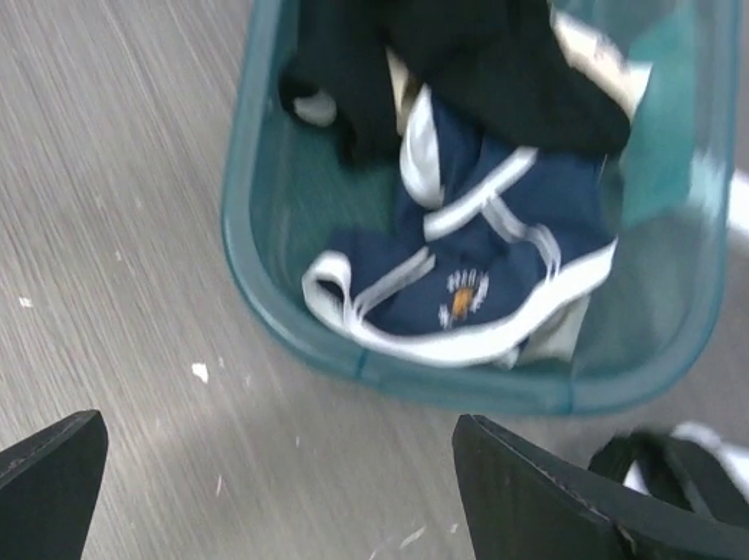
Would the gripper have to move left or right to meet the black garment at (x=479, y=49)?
right
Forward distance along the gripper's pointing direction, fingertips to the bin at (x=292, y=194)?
23.1 cm
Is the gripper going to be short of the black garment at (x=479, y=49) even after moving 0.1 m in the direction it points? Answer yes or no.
yes
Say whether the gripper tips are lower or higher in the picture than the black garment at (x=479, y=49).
lower
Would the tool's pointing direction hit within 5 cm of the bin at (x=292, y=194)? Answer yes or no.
no
